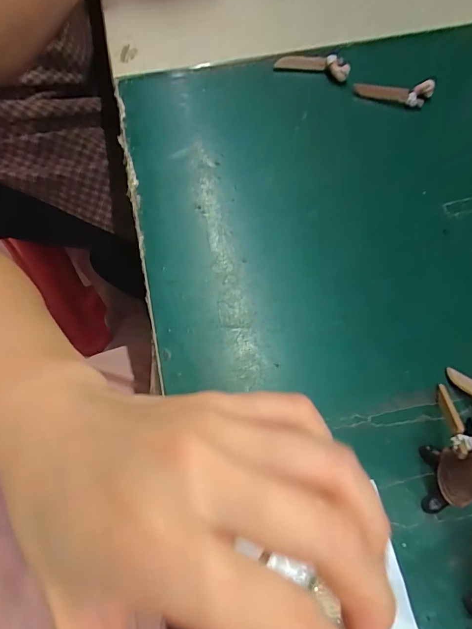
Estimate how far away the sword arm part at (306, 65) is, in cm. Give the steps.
Edge pixels: (276, 60), (348, 75)
Actual size ≈ 6.7 cm
Size in the image = √((348 − 276)² + (75 − 60)²) = 74 px
Focal length ≈ 380 px
Distance = focal length × actual size ÷ size in the image = 380 × 6.7 ÷ 74 = 34.4 cm
